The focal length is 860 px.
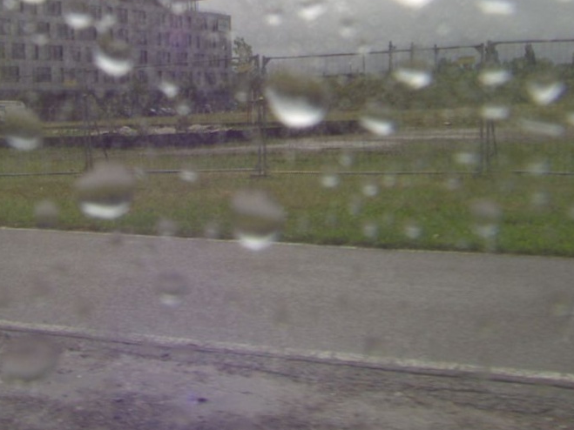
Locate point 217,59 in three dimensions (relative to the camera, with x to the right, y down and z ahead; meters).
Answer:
(-1.19, -2.52, 14.31)

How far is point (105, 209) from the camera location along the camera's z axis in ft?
31.9

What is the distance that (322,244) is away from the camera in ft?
26.2

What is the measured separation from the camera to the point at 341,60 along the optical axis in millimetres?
13593

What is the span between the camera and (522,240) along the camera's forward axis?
7.66 meters

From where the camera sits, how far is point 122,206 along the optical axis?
403 inches

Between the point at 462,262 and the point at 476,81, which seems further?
the point at 476,81

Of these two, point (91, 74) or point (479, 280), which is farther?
point (91, 74)

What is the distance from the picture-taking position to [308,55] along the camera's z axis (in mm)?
13851

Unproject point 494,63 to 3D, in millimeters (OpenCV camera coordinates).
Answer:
(3002, -2160, 13015)

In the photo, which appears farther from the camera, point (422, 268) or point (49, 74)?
point (49, 74)

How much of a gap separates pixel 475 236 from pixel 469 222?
0.96 meters

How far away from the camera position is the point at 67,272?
7069mm

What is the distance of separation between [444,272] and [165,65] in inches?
351

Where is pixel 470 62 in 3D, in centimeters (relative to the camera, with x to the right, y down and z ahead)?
(267, -219, 1302)

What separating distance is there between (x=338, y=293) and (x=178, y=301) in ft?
3.77

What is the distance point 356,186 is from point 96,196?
11.7ft

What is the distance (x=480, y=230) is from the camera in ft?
27.4

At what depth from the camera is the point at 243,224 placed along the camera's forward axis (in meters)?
8.88

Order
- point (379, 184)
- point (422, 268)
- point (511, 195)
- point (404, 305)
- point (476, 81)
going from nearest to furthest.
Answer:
point (404, 305) < point (422, 268) < point (511, 195) < point (379, 184) < point (476, 81)

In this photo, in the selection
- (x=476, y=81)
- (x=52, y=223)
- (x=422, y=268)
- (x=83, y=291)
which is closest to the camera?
(x=83, y=291)

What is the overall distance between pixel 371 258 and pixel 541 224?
6.77ft

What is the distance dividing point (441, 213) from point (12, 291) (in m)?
4.65
